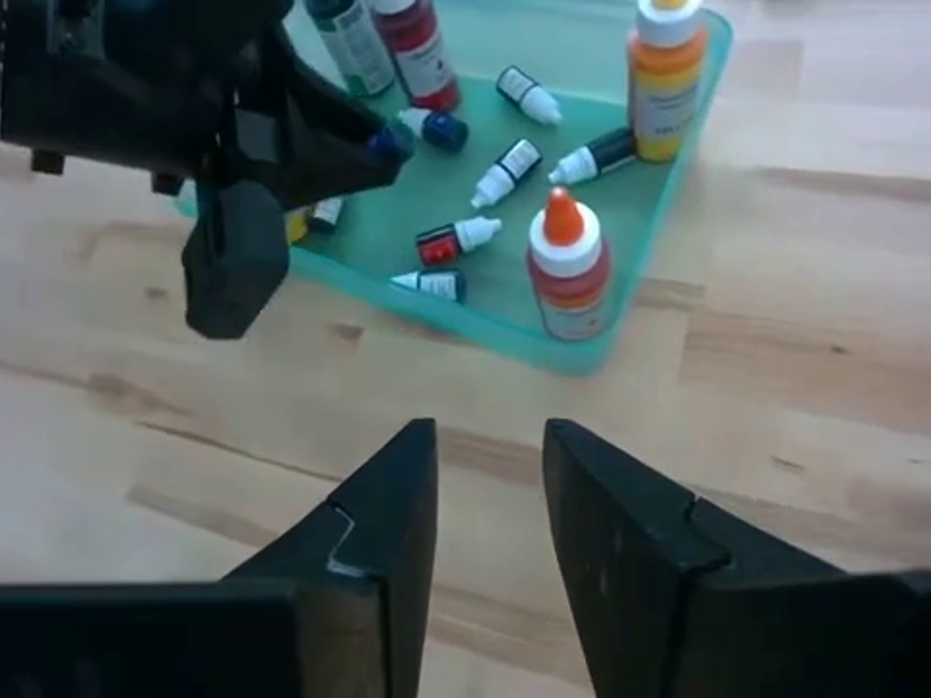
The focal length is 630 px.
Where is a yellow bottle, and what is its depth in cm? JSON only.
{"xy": [668, 41], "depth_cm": 27.4}
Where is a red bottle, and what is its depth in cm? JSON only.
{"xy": [427, 47], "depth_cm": 35.4}
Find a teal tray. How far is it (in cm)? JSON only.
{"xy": [353, 260], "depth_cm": 38.2}
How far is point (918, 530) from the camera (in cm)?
26.0
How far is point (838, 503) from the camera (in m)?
0.271
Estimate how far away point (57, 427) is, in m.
0.397
